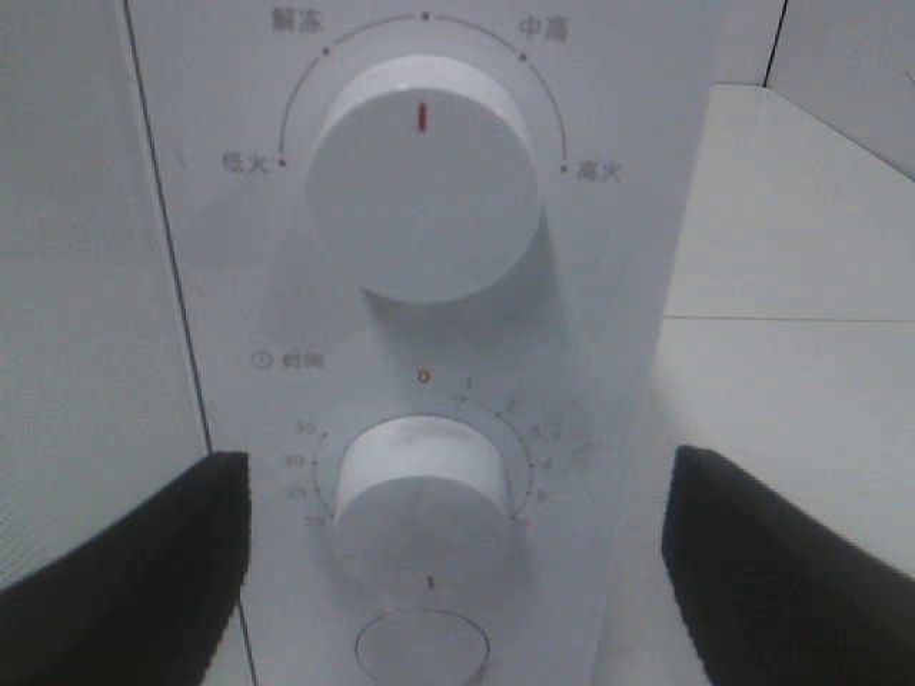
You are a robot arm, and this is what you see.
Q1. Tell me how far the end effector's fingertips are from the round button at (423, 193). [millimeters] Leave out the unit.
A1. 52

